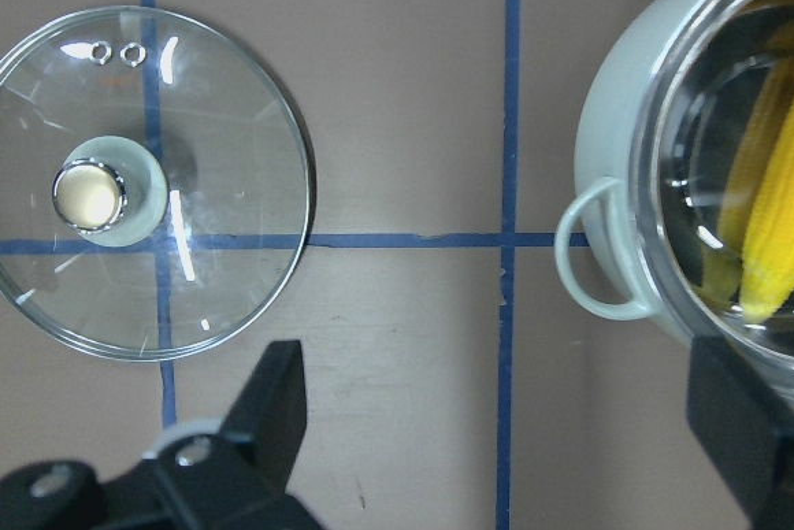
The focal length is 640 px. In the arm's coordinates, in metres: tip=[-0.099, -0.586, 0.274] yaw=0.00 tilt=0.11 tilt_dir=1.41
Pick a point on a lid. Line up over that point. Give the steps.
Lid: pixel (156, 160)
Spot straight below the gripper: (468, 219)
Error right in the picture ≈ -0.208 m
Error up in the picture ≈ 0.044 m
Picture right, in the arm's axes = (cos(yaw), sin(yaw)) = (cos(0.00), sin(0.00)) = (1.000, 0.000)
Picture up, in the arm's axes = (-sin(yaw), cos(yaw)) = (0.000, 1.000)
Move = error right · picture right + error up · picture up = -0.208 · (1.000, 0.000) + 0.044 · (0.000, 1.000) = (-0.208, 0.044) m
New position = tip + move = (-0.099, -0.586) + (-0.208, 0.044) = (-0.307, -0.542) m
Length of the move = √((-0.208)² + 0.044²) = 0.213 m
Lined up already (within 0.02 m)? 0.213 ≥ 0.02, so no
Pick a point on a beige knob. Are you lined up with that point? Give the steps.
Beige knob: pixel (86, 189)
Spot straight below the gripper: (468, 219)
Error right in the picture ≈ -0.222 m
Error up in the picture ≈ 0.029 m
Picture right, in the arm's axes = (cos(yaw), sin(yaw)) = (cos(0.00), sin(0.00)) = (1.000, 0.000)
Picture up, in the arm's axes = (-sin(yaw), cos(yaw)) = (0.000, 1.000)
Move = error right · picture right + error up · picture up = -0.222 · (1.000, 0.000) + 0.029 · (0.000, 1.000) = (-0.222, 0.029) m
New position = tip + move = (-0.099, -0.586) + (-0.222, 0.029) = (-0.321, -0.557) m
Length of the move = √((-0.222)² + 0.029²) = 0.224 m
Lined up (within 0.02 m)? 0.224 ≥ 0.02, so no
